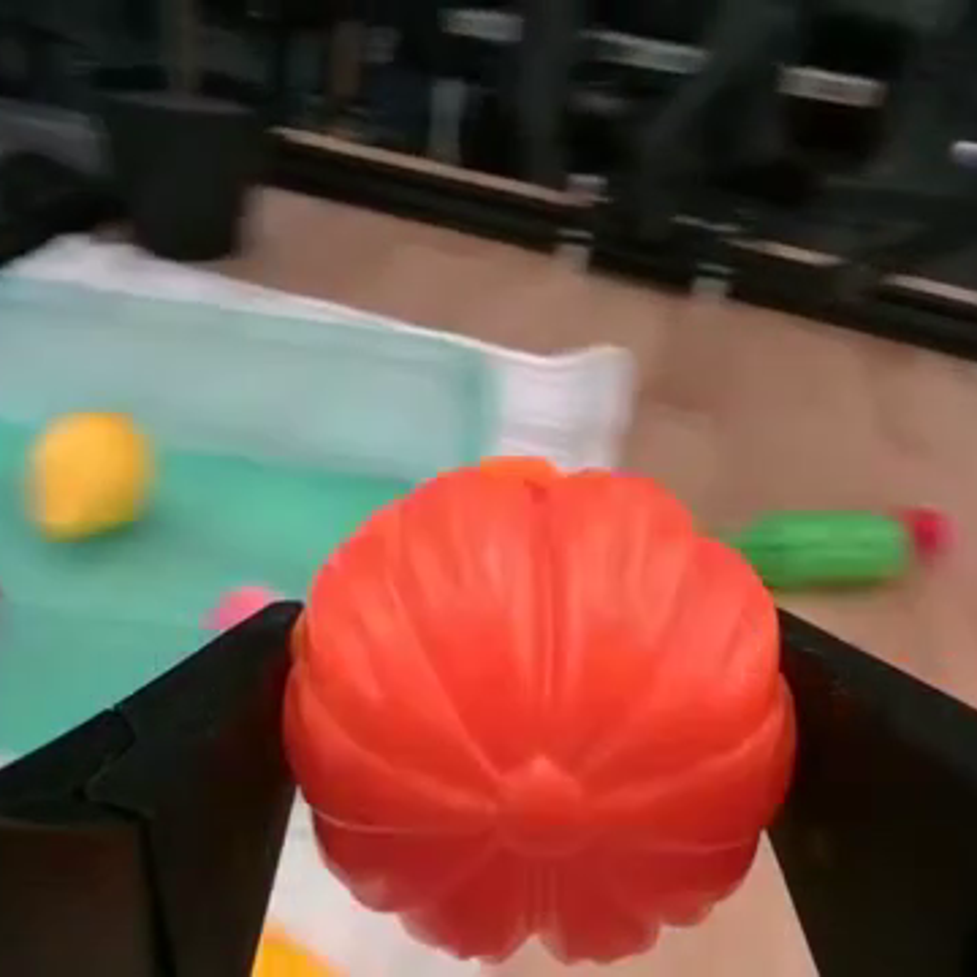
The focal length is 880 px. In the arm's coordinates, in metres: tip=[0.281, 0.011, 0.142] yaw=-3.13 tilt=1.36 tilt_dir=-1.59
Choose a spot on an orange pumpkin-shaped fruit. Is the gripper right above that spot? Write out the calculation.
Orange pumpkin-shaped fruit: pixel (541, 704)
Going straight down, the gripper lands: below the picture
Error right in the picture: about -0.006 m
Error up in the picture: about -0.031 m, ignoring height (the point only appears above the landing spot because of the viewpoint)
Picture right, in the arm's axes = (cos(yaw), sin(yaw)) = (cos(-3.13), sin(-3.13)) = (-1.000, -0.012)
Picture up, in the arm's axes = (-sin(yaw), cos(yaw)) = (0.012, -1.000)
Move = error right * picture right + error up * picture up = -0.006 * (-1.000, -0.012) + (-0.031) * (0.012, -1.000) = (0.006, 0.031) m
Target = tip + move = (0.281, 0.011) + (0.006, 0.031) = (0.287, 0.042) m
Distance to move = sqrt(0.006^2 + 0.031^2) = 0.032 m
Lined up (within 0.02 m)? 0.032 >= 0.02, so no
